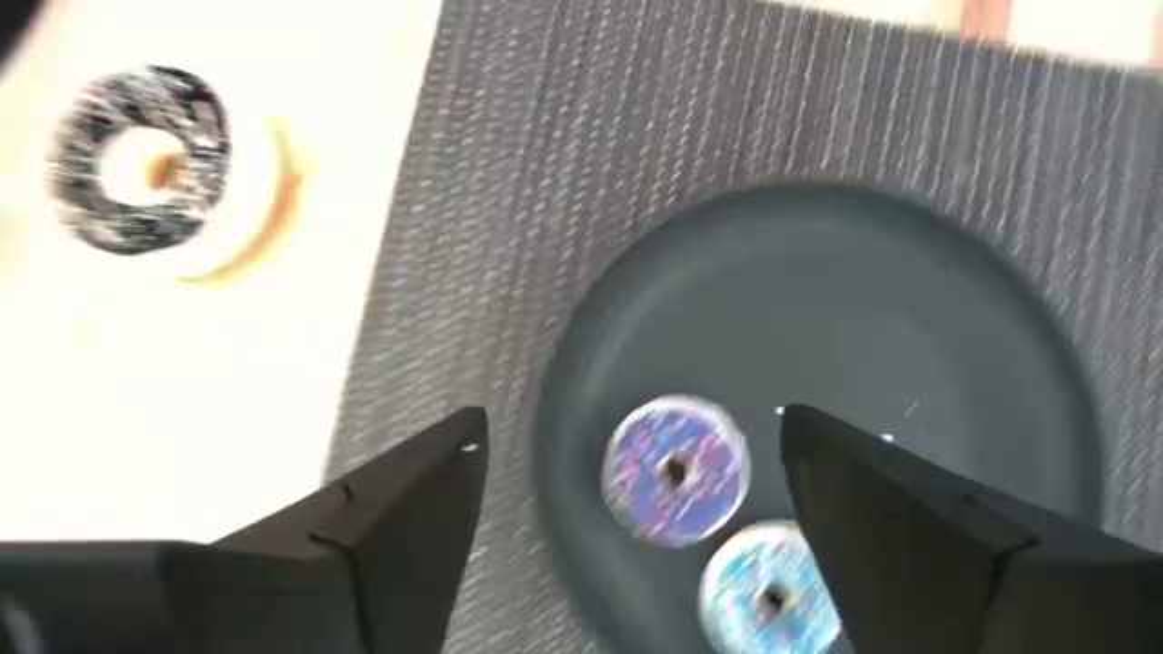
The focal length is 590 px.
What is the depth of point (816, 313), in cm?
21.9
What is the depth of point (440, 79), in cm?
24.5
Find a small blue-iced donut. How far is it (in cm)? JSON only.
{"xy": [676, 469], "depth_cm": 20.6}
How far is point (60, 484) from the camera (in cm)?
24.2
